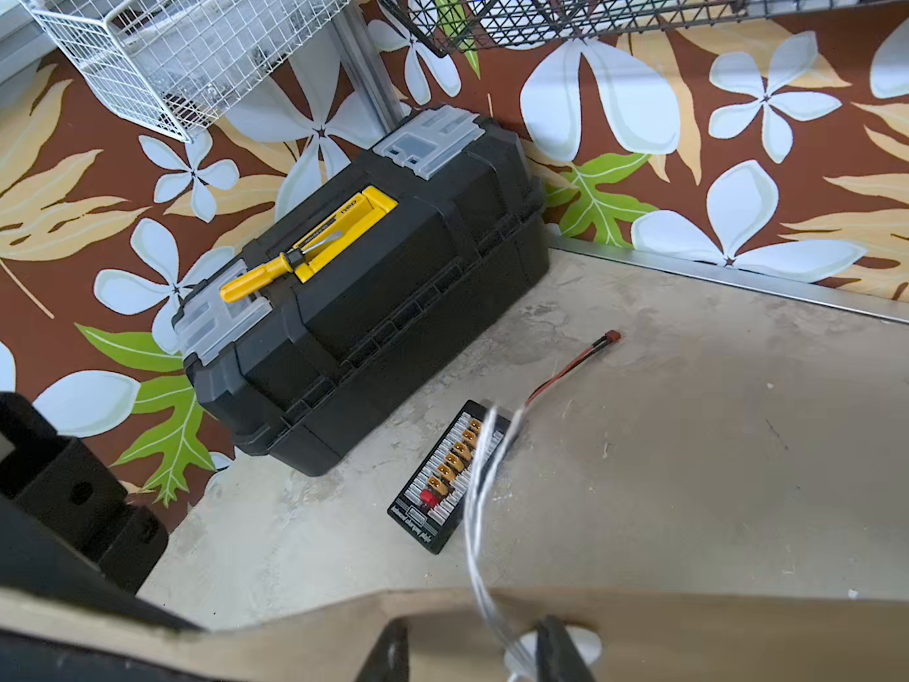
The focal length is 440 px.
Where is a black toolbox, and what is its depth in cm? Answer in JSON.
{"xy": [303, 361], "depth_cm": 42.5}
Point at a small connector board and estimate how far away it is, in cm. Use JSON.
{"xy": [425, 508], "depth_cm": 43.5}
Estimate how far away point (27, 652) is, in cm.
8.1
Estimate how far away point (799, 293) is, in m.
0.441
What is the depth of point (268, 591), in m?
0.473
